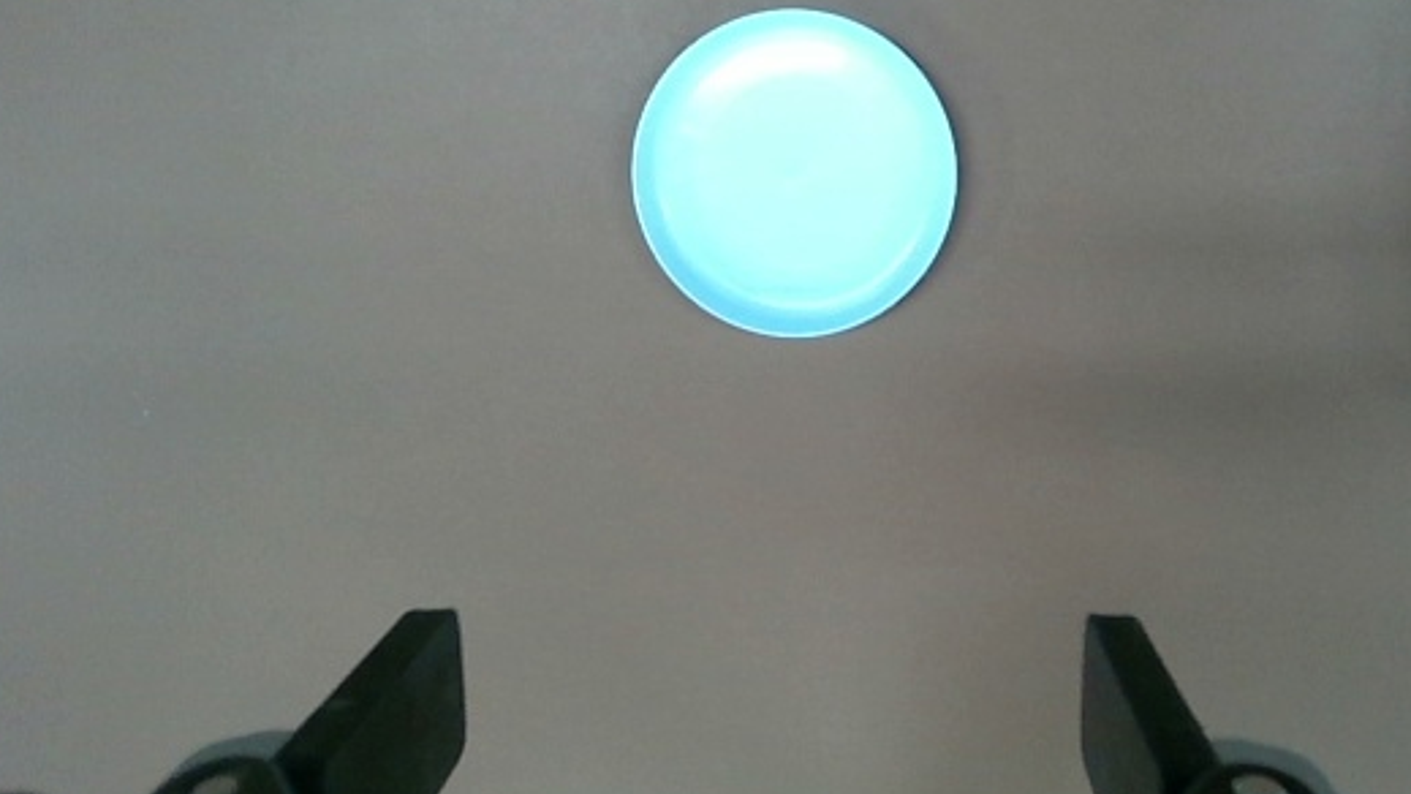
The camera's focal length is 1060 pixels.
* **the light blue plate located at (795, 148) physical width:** 184 mm
